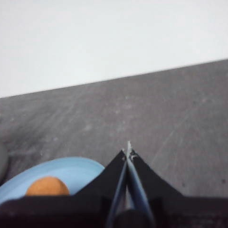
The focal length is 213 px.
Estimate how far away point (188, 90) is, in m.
0.56
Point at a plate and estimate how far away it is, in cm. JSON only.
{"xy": [66, 173], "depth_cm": 35.7}
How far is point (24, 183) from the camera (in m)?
0.35
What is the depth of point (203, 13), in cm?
66.2
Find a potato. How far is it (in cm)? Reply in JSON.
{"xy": [47, 187], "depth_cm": 26.5}
